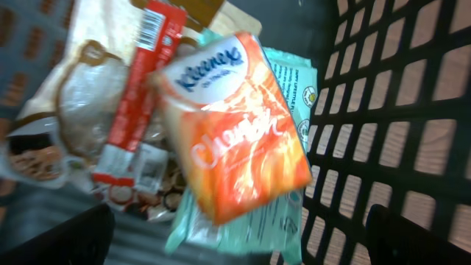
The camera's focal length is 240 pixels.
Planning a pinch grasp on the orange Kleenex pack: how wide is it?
~5 centimeters
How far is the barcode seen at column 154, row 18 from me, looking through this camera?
~20 centimeters
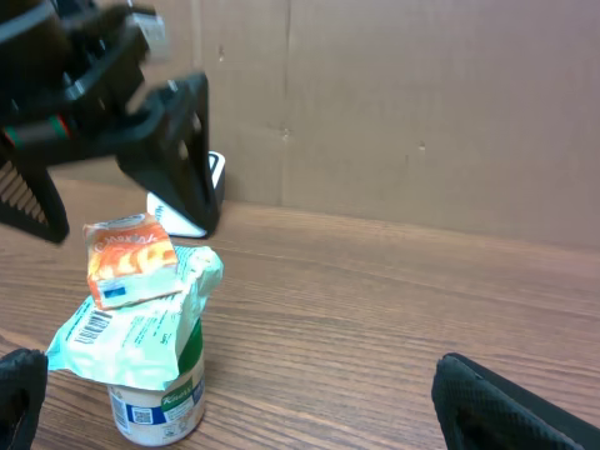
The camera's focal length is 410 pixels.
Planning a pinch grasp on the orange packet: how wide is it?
~5 centimeters
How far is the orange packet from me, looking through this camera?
~24 centimeters
